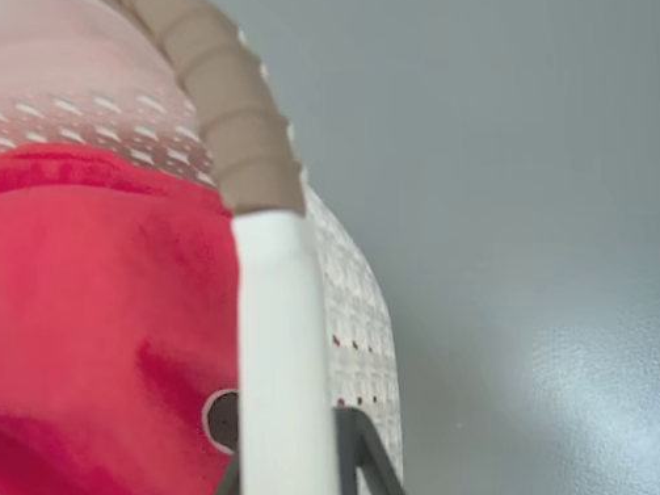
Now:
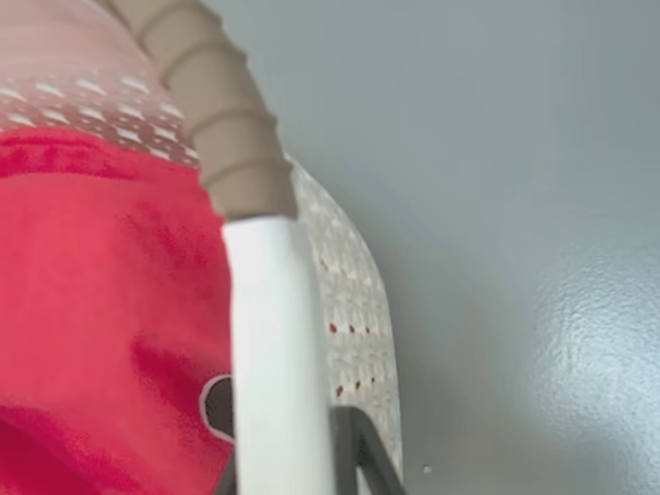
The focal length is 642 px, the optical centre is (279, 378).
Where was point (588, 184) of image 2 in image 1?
[593, 209]
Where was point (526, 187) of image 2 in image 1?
[553, 206]
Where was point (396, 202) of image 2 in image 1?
[465, 205]
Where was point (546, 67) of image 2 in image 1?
[576, 131]
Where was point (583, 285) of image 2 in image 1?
[581, 274]
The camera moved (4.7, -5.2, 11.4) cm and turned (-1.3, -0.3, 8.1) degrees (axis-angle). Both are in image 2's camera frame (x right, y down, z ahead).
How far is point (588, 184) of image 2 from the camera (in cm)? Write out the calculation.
Match in image 1: (593, 209)
Lens distortion: small
With the camera's turn undone = (593, 209) rotated by (1.3, 0.3, -8.1) degrees = (571, 150)
Shift in y = 150 - 184 = -34 px
Pixels from centre = 150 - 378 = -228 px
Depth = (focal length · move down - pixels from centre · move ahead) / shift = (642 · (-5.2) - (-228) · 11.4) / (-34) = (-3338.4 - (-2599.2)) / (-34) = -739.2 / (-34) = 21.7 cm
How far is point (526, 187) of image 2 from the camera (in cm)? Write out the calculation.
Match in image 1: (553, 206)
Lens distortion: small
With the camera's turn undone = (553, 206) rotated by (1.3, 0.3, -8.1) degrees = (531, 152)
Shift in y = 152 - 187 = -35 px
Pixels from centre = 152 - 378 = -226 px
Depth = (focal length · move down - pixels from centre · move ahead) / shift = (642 · (-5.2) - (-226) · 11.4) / (-35) = (-3338.4 - (-2576.4)) / (-35) = -762 / (-35) = 21.8 cm
